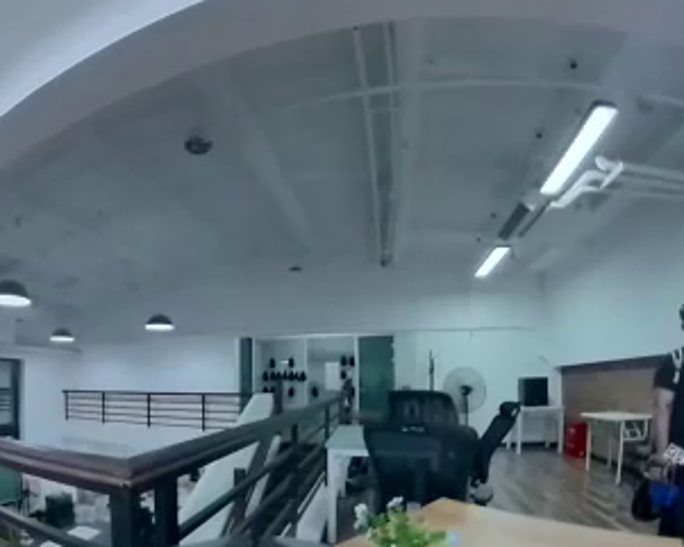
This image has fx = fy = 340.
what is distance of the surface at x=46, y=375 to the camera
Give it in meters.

Its depth is about 4.06 m.

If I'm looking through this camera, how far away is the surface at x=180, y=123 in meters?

Close to 2.80 m.

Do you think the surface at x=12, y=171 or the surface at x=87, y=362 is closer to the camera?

The surface at x=12, y=171 is closer.

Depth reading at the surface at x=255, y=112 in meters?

Estimated at 2.86 m.

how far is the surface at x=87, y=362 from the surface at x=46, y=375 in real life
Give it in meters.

approx 0.76 m

